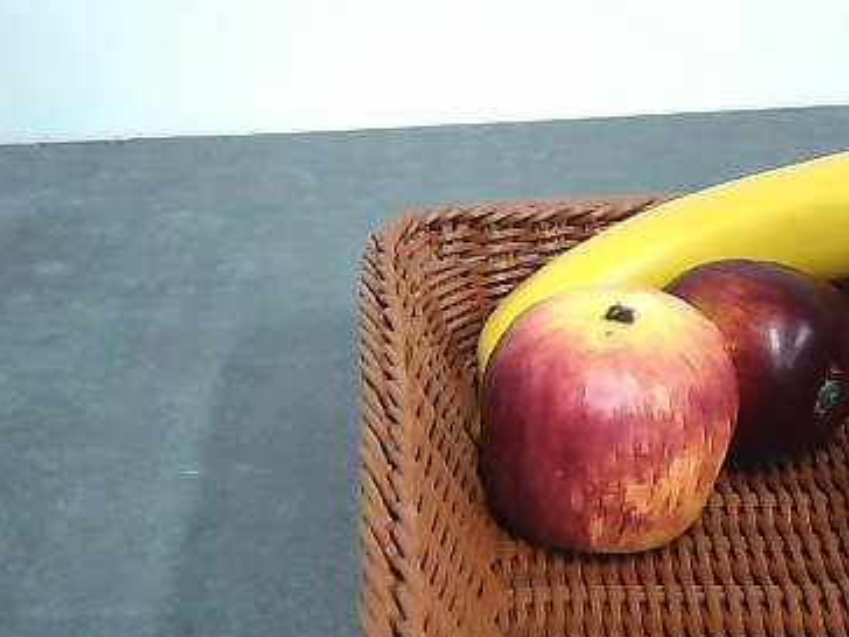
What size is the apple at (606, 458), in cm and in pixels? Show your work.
Real size ≈ 7.4 cm
Edges: (603, 552), (612, 286)
Apparent size = √((612 - 603)² + (552 - 286)²) = 266 px
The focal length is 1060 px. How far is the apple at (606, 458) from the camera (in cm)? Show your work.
Distance = focal length · real size / apparent size = 1060 · 7.4 / 266 = 29.5 cm
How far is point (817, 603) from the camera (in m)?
0.29
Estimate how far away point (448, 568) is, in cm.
25.6
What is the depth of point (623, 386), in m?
0.27
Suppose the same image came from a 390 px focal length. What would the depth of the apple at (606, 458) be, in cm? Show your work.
Distance = focal length · real size / apparent size = 390 · 7.4 / 266 = 10.8 cm
